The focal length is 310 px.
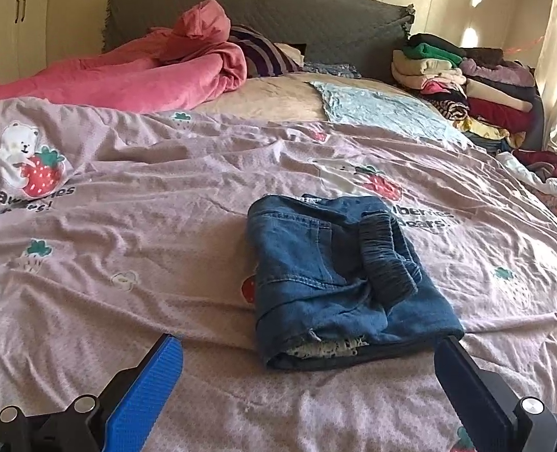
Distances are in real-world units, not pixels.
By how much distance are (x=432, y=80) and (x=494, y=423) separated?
188.4 cm

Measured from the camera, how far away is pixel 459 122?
1.492 m

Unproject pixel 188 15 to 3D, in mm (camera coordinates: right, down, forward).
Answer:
(-369, -829, 992)

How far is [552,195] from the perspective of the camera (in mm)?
1115

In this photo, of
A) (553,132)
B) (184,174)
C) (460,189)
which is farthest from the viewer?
(553,132)

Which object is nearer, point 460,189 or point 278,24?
point 460,189

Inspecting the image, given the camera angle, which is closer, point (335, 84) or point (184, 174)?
point (184, 174)

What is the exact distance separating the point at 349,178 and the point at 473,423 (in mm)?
455

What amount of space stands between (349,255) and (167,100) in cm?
67.3

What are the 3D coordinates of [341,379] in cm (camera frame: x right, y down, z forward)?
(4.7, 11.9, 22.0)

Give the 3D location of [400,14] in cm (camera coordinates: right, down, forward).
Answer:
(79.8, -151.5, 170.9)

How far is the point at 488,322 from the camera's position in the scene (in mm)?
261

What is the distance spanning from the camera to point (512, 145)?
4.986ft

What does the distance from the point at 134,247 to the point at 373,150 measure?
533 millimetres

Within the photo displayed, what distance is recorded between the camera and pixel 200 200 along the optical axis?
15.69 inches

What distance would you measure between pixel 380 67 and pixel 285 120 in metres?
1.520

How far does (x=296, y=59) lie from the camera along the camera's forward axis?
1744 mm

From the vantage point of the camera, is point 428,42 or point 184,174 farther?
point 428,42

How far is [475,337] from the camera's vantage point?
0.247 m

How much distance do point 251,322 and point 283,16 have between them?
2.074 m

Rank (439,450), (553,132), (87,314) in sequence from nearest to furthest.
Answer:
(439,450)
(87,314)
(553,132)

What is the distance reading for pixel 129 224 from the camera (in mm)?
354

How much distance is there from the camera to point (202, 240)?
0.345 metres
